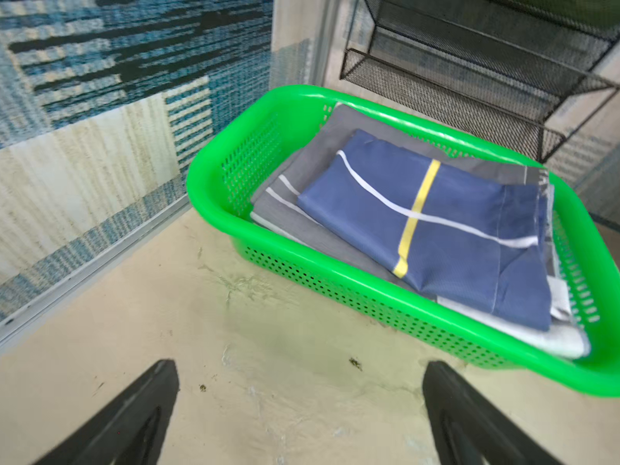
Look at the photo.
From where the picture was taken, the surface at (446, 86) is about 46 cm away.
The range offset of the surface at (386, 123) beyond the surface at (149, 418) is 25 cm.
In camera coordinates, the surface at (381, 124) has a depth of 33 cm.
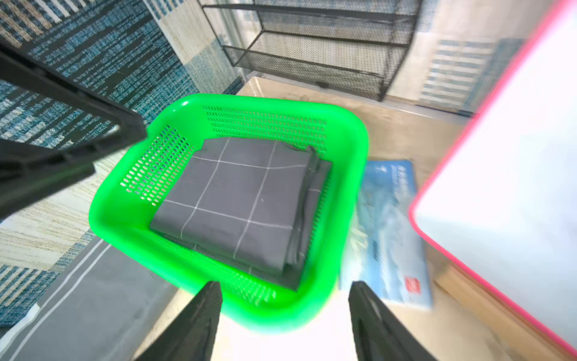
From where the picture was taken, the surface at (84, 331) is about 29 cm away.
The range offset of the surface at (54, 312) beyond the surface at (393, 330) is 25 cm.
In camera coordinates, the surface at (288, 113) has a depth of 32 cm.
